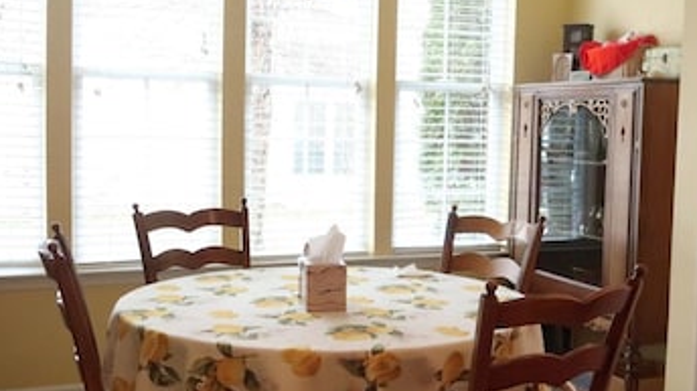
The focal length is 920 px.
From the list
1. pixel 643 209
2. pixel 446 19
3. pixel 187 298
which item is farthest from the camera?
pixel 446 19

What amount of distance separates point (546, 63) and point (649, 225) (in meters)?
1.39

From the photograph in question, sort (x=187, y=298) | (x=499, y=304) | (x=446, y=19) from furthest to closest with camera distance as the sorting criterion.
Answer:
(x=446, y=19) → (x=187, y=298) → (x=499, y=304)

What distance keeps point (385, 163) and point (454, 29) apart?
81cm

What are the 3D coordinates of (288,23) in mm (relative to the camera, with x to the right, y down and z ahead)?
(-288, -835, 4467)

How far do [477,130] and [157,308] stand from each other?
2.75m

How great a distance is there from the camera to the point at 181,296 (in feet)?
9.05

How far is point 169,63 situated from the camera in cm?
426

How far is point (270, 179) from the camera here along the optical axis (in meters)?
4.50

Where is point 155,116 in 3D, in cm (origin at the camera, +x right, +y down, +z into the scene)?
(-89, -36, 427)

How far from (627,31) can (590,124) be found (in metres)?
0.64

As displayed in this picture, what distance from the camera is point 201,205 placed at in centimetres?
437

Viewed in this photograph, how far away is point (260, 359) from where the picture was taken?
2.17 m

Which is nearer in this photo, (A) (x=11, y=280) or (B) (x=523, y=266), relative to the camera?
(B) (x=523, y=266)

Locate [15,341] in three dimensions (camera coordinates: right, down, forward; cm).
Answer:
(-147, 64, 407)

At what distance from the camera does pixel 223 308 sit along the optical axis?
8.54ft

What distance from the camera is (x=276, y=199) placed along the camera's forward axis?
451 centimetres

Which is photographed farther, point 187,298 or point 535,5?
point 535,5

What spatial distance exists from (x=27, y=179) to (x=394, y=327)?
2319 mm

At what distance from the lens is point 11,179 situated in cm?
406

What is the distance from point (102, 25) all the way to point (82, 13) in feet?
0.32

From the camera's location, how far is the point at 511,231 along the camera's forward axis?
328 cm
